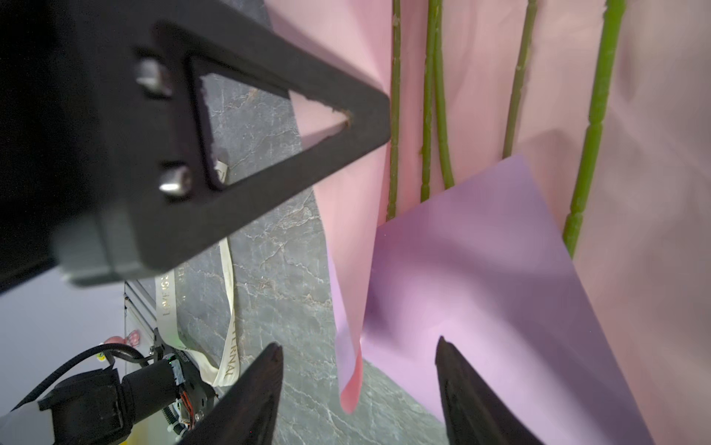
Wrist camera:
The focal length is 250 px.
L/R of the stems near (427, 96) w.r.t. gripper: right
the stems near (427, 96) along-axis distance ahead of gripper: 0.098 m
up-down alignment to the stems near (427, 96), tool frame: up by 0.079 m
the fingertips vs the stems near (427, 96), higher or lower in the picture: lower
